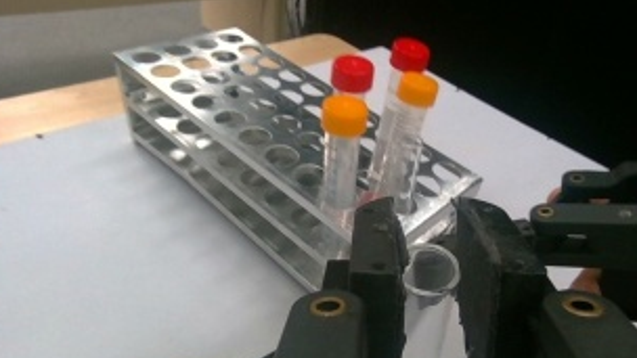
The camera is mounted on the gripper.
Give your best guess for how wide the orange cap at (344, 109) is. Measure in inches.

Something like 0.8 in.

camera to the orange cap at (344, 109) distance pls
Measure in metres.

0.199 m from the camera.

